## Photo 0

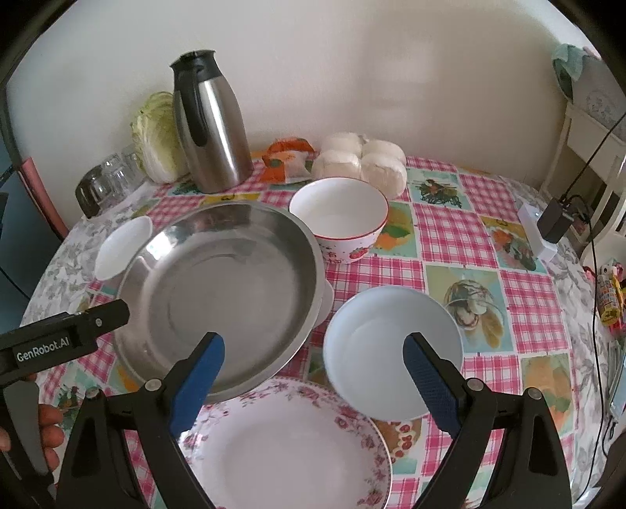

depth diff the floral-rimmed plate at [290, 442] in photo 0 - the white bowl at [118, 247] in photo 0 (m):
-0.118
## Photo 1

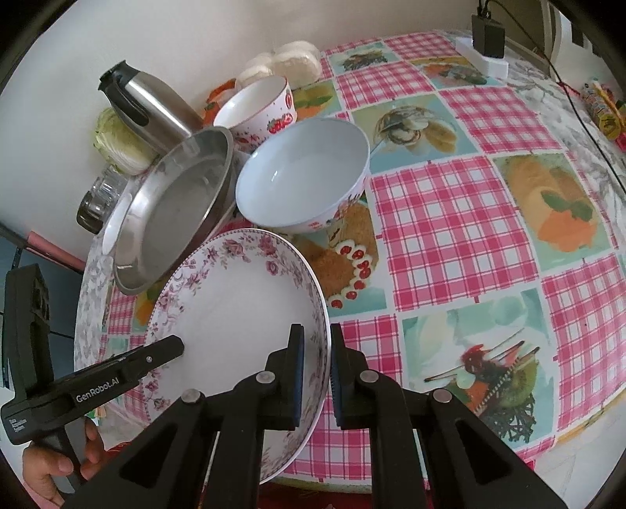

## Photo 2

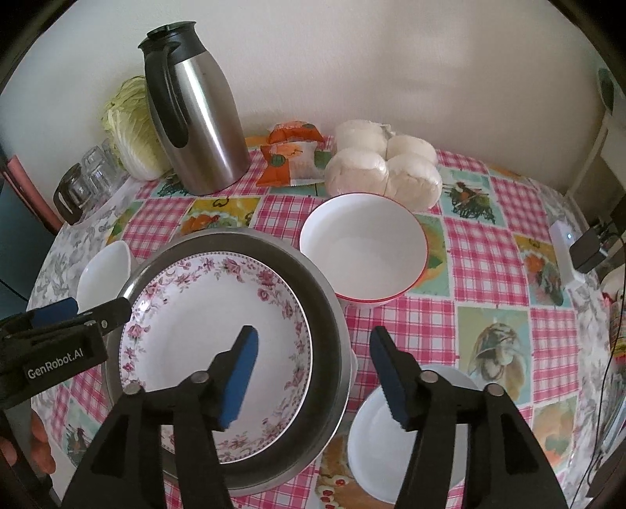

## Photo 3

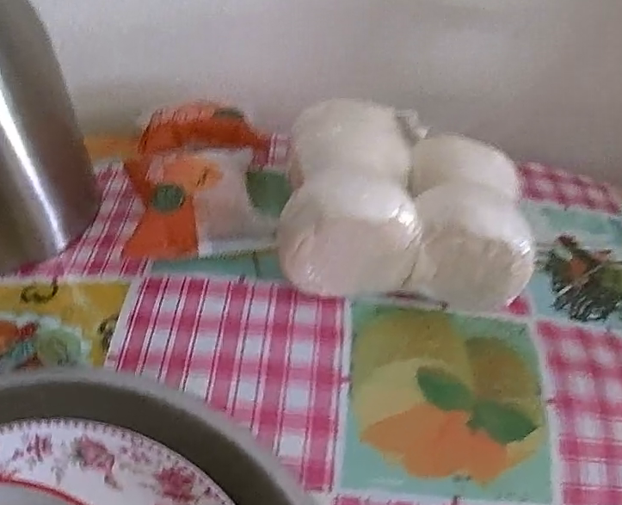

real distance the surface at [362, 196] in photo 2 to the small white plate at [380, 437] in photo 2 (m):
0.219
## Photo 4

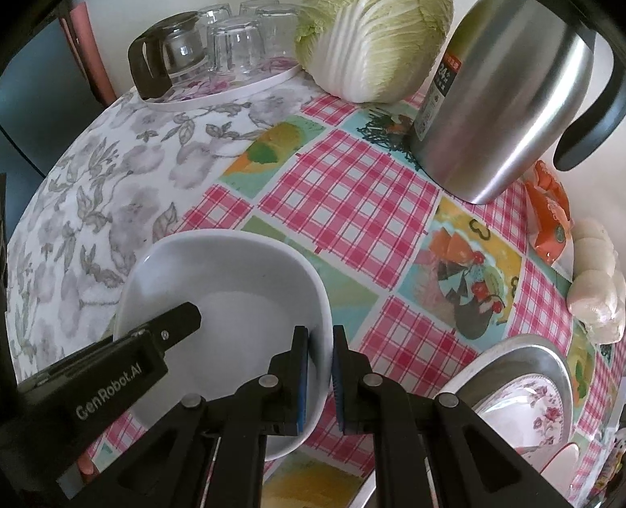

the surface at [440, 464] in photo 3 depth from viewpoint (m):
0.239
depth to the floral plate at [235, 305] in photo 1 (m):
0.171
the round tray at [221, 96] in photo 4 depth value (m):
0.237
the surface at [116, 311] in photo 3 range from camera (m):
0.293
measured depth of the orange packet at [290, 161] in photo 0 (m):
0.377
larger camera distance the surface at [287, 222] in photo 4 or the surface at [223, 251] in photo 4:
surface at [287, 222] in photo 4
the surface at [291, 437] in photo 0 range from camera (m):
0.170
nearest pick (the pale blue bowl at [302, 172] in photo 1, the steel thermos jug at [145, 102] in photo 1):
pale blue bowl
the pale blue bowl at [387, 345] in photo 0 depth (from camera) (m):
0.198
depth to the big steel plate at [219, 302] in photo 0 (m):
0.232
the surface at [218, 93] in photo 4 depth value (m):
0.245
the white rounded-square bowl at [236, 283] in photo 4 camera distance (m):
0.145
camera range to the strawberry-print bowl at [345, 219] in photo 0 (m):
0.316
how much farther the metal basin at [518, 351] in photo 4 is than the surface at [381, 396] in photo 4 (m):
0.036
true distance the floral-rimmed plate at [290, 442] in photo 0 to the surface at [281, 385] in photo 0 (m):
0.056
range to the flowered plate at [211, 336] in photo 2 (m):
0.198
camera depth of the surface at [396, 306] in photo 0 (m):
0.204
